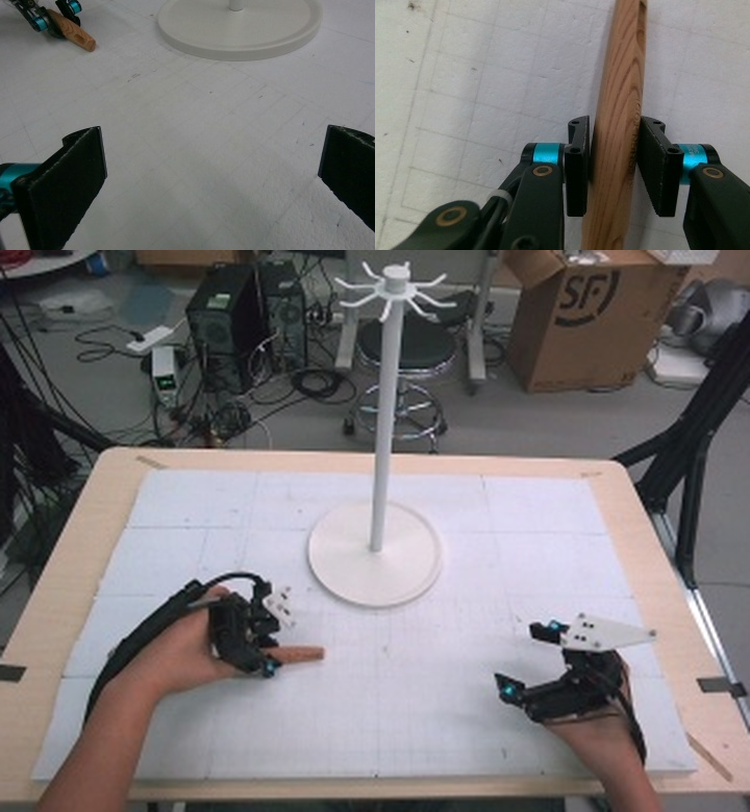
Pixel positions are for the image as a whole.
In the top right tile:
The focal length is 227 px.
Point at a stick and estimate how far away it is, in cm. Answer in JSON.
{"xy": [617, 94], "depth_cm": 8.6}
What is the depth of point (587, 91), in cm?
11.0
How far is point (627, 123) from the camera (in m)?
0.09
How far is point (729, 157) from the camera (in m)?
0.11
